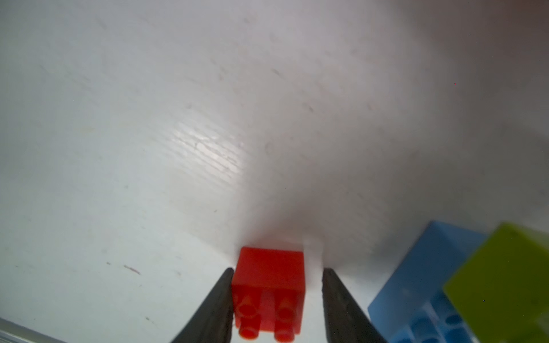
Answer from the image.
Q: Depth estimate for the lime green brick, please. A rough figure will do. Spell it out.
A: Two inches.
Q: If I wanted my jaws lined up with the lime green brick, how far would I slide sideways? A rough figure will do. Spell it out.
A: Right by three inches.
